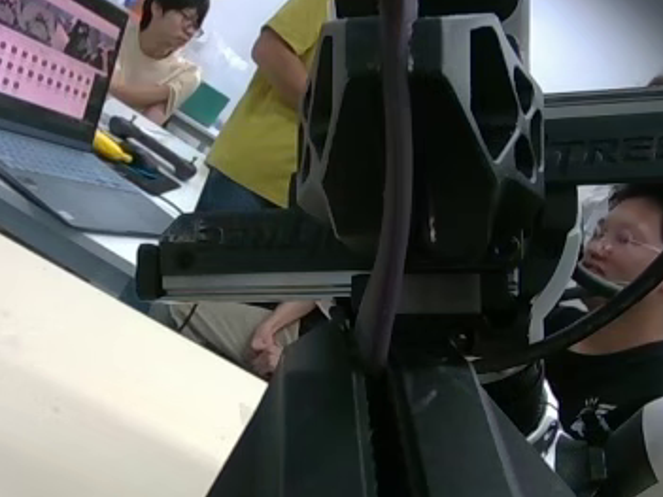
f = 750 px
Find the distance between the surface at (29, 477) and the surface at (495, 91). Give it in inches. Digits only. 14.1
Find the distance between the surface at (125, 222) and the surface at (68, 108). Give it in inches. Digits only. 10.8
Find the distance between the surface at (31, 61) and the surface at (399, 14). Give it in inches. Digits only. 46.0
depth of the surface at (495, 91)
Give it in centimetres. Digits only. 9.3
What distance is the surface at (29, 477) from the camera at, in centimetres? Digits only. 37.3
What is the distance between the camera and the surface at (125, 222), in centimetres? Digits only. 110.0
